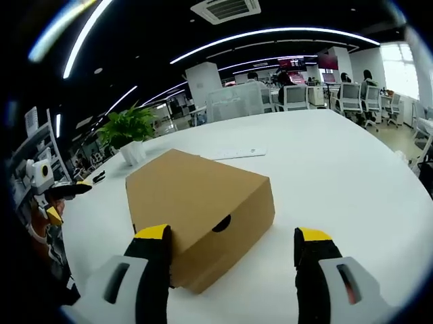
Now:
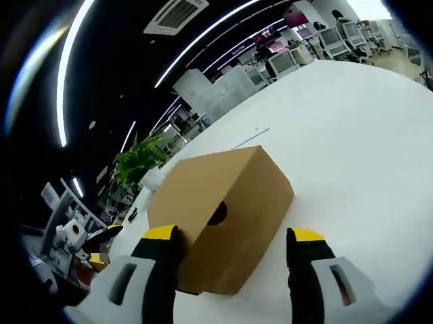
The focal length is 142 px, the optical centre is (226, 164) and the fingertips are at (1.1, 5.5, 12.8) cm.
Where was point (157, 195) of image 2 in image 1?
[142, 174]
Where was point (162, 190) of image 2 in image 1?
[149, 172]
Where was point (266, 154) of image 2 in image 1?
[269, 185]
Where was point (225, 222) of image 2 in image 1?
[225, 231]
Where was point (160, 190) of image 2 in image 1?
[144, 169]
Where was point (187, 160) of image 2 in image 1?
[183, 153]
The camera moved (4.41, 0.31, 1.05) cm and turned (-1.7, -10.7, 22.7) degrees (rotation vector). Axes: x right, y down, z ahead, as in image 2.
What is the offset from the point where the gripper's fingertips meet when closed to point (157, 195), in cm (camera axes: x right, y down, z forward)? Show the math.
In image 1: (142, 174)
Lens distortion: too large to triangulate
Estimated depth ≈ 29.3 cm
Right of the camera ≈ -15.8 cm
Down from the camera ≈ 7.1 cm
Offset = (right, down, depth) - fingertips = (-15.8, 7.1, 29.3) - (1.1, 5.5, 12.8) = (-16.9, 1.6, 16.5) cm
Would the fingertips close on that exact spot? no
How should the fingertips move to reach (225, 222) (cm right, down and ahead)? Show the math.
In image 1: (225, 231)
Lens distortion: small
Corrected for the turn = (225, 231) rotated by (1.7, 10.7, -22.7) degrees = (277, 218)
Shift in x = 277 - 225 = 52 px
Pixels from centre = 277 - 226 = 51 px
Depth = (focal length * move right - pixels from centre * move ahead) / shift = (142 * 4.41 - 51 * 1.05) / 52 = (626.22 - 53.55) / 52 = 572.67 / 52 = 11.0 cm
Right of the camera ≈ -0.1 cm
Down from the camera ≈ 4.8 cm
Offset = (right, down, depth) - fingertips = (-0.1, 4.8, 11.0) - (1.1, 5.5, 12.8) = (-1.2, -0.7, -1.8) cm
Would the fingertips close on that exact spot? yes
